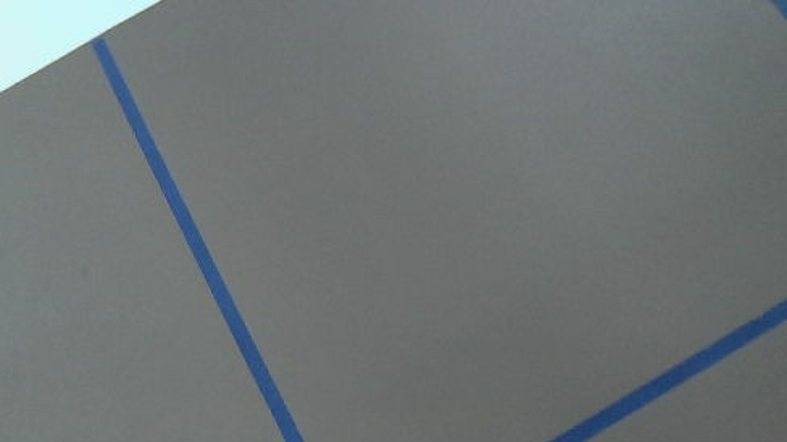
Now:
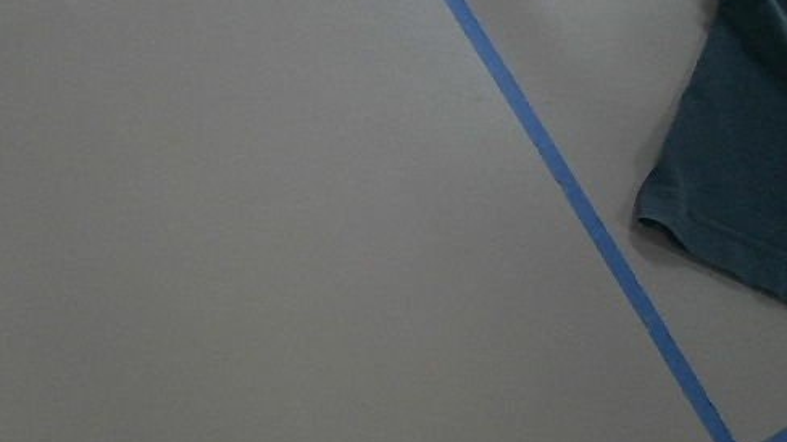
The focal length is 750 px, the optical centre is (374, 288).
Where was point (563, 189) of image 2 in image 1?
[776, 5]
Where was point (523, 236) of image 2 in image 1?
[745, 46]
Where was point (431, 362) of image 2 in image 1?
[679, 149]
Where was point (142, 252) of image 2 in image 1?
[443, 96]
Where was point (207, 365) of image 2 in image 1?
[503, 169]
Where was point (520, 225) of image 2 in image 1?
[741, 38]
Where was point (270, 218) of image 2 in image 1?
[535, 59]
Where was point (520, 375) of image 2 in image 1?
[755, 152]
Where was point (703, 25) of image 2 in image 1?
out of view
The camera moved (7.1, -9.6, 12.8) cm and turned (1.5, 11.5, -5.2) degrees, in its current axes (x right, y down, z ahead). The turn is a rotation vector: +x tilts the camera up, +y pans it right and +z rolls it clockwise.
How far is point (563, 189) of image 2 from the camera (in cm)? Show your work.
In image 1: (776, 5)
Lens distortion: small
Corrected for the turn = (776, 5) rotated by (-1.5, -11.5, 5.2) degrees = (617, 77)
Parallax in y = 77 - 189 = -112 px
Pixels from centre = 77 - 288 = -211 px
Depth = (focal length · move down - pixels from centre · move ahead) / parallax = (750 · (-9.6) - (-211) · 12.8) / (-112) = (-7200 - (-2700.8)) / (-112) = -4499.2 / (-112) = 40.2 cm
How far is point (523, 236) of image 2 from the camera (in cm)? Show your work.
In image 1: (745, 46)
Lens distortion: small
Corrected for the turn = (745, 46) rotated by (-1.5, -11.5, 5.2) degrees = (588, 110)
Parallax in y = 110 - 236 = -126 px
Pixels from centre = 110 - 288 = -178 px
Depth = (focal length · move down - pixels from centre · move ahead) / parallax = (750 · (-9.6) - (-178) · 12.8) / (-126) = (-7200 - (-2278.4)) / (-126) = -4921.6 / (-126) = 39.1 cm
